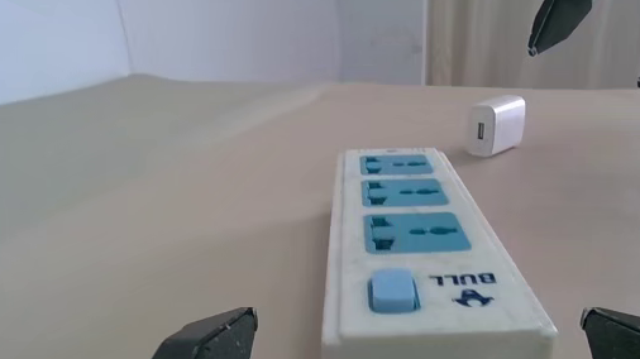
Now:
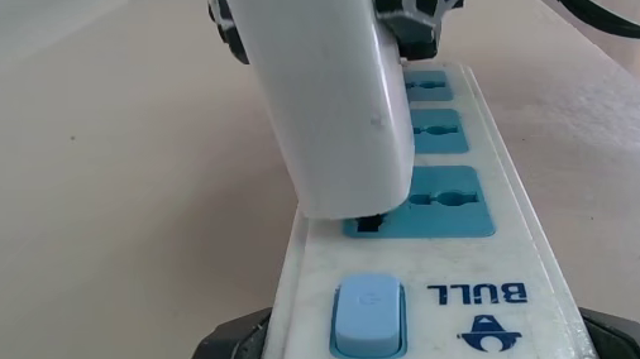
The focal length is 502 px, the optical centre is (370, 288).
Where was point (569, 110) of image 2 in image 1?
out of view
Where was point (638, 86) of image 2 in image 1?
out of view
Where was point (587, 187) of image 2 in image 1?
out of view
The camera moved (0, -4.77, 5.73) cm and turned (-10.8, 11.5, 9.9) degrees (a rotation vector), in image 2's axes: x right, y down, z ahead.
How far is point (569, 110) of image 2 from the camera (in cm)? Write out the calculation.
In image 1: out of view, so can't triangulate
Depth ≈ 24.5 cm
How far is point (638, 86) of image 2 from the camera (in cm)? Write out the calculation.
In image 1: out of view, so can't triangulate
Depth ≈ 26.5 cm
